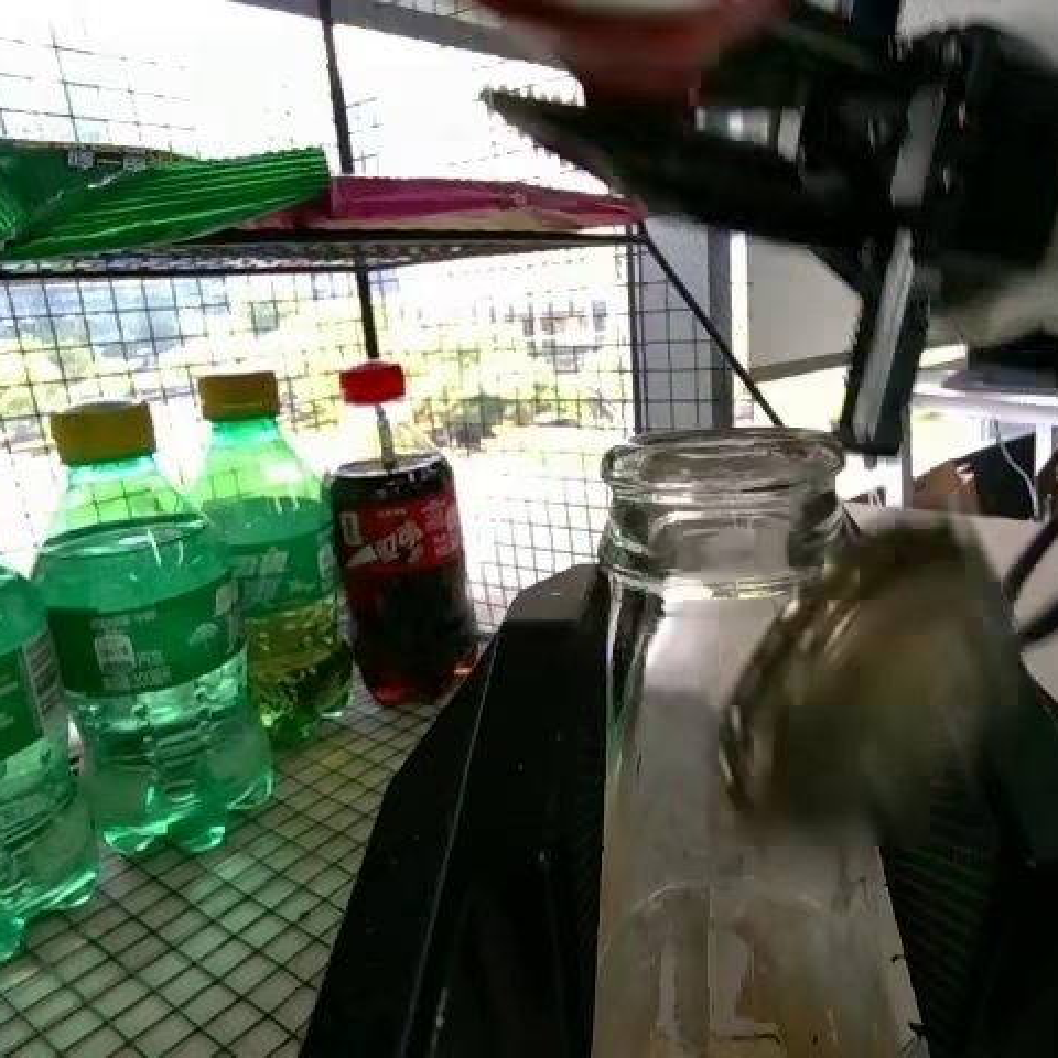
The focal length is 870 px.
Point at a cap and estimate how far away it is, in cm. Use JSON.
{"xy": [98, 430], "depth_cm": 28.4}
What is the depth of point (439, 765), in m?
0.07
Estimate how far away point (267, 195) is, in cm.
20.9
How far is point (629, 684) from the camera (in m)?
0.09
